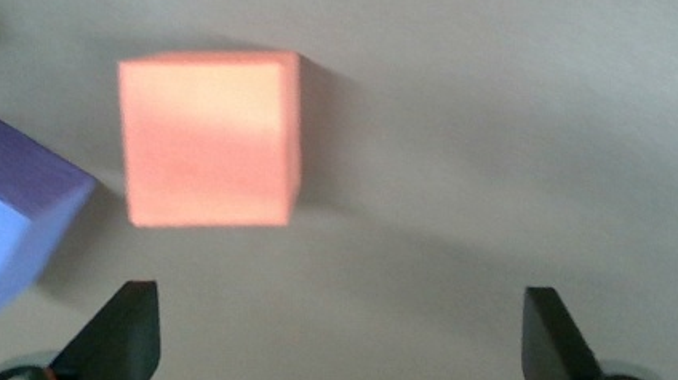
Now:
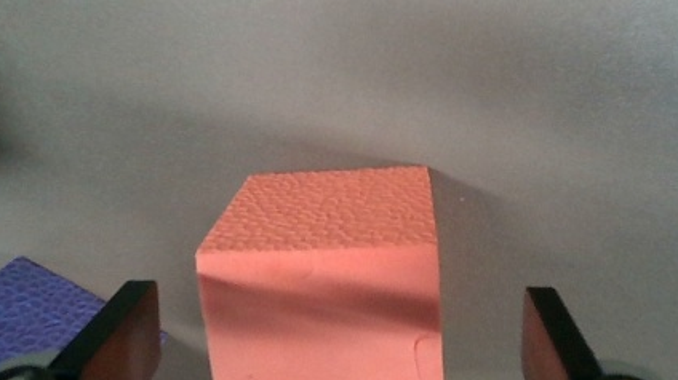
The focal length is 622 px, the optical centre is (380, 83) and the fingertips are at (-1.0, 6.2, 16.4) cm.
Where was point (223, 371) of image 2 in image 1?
[134, 154]
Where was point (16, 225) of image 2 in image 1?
out of view
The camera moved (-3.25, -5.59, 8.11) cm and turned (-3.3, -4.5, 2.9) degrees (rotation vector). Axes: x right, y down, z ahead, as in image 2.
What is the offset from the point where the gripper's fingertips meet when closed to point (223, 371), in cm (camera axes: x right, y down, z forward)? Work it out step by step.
Same point in image 1: (134, 154)
Lens distortion: small
Without the rotation = (134, 154) rotated by (3.3, 4.5, -2.9) degrees = (193, 127)
Disparity in y = 127 - 371 = -244 px
Pixels from centre = 127 - 83 = 44 px
Depth = (focal length * move down - pixels from centre * move ahead) / disparity = (622 * (-5.59) - 44 * 8.11) / (-244) = (-3476.98 - 356.84) / (-244) = -3833.82 / (-244) = 15.7 cm
Right of the camera = (x - centre x) * depth / focal length = (223 - 380) * 15.7 / 622 = -4.0 cm
Down from the camera = (y - centre y) * depth / focal length = (371 - 83) * 15.7 / 622 = 7.3 cm
From the fingertips = (right, down, depth) - fingertips = (-4.0, 7.3, 15.7) - (-1.0, 6.2, 16.4) = (-3.0, 1.1, -0.7) cm
Would the fingertips close on that exact spot? maybe
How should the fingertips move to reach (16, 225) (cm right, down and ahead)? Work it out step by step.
Same point in image 1: out of view, so can't triangulate
Depth by eye: about 21.4 cm
Right of the camera: about -12.7 cm
Down from the camera: about 5.0 cm
From the fingertips = (right, down, depth) - fingertips = (-12.7, 5.0, 21.4) - (-1.0, 6.2, 16.4) = (-11.7, -1.2, 5.0) cm
Would the fingertips close on that exact spot? no
